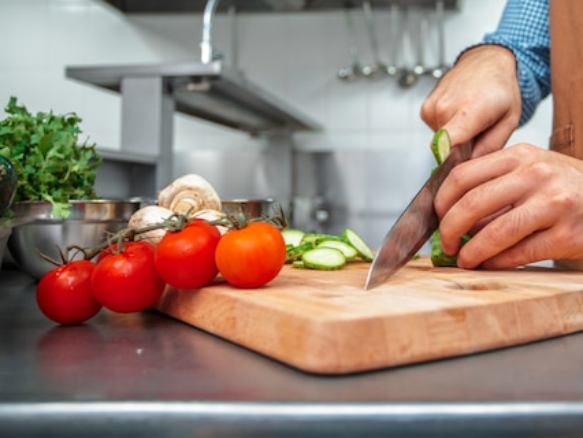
**Question:** Give the depth of point 559,211 relative to the camera. Measure in meters. Digits only.
**Answer:** 0.937

**Question:** Measure the straight-line distance from the stainless steel bowl at pixel 63,230 to the red tomato at pixel 127,278. Measure in meters. Digits only.
**Answer:** 0.190

**Question:** Estimate how far from the lens the red tomato at pixel 127,278 is. Measure in meters. Digits only.
**Answer:** 0.858

**Question:** Estimate how far from the lens the kitchen knife at pixel 413,223 is. Measure in meters. Digits only.
**Answer:** 1.037

